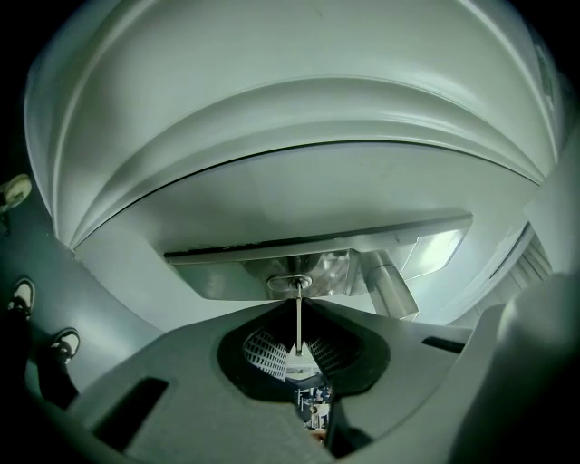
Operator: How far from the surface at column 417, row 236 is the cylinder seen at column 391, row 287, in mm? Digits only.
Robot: 44
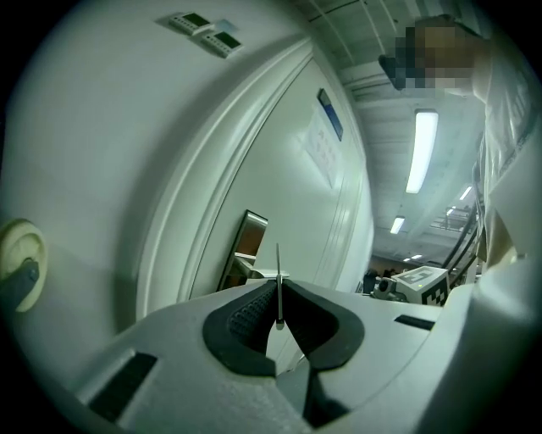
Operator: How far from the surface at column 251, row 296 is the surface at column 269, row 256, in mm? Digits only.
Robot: 302
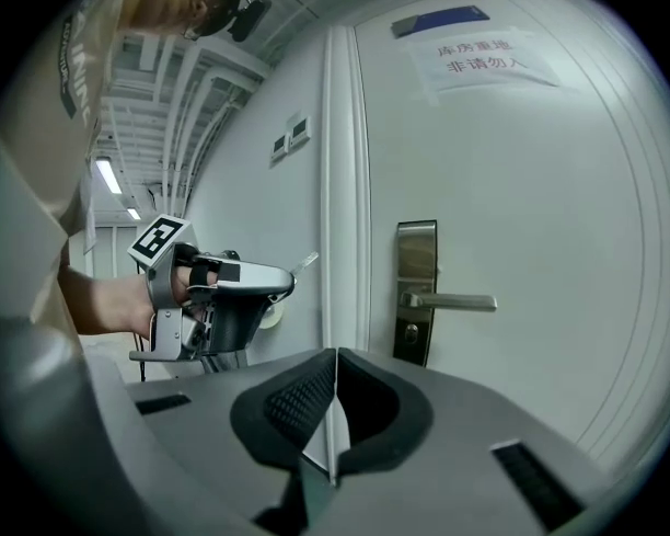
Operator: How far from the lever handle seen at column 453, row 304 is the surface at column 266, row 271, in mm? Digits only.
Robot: 240
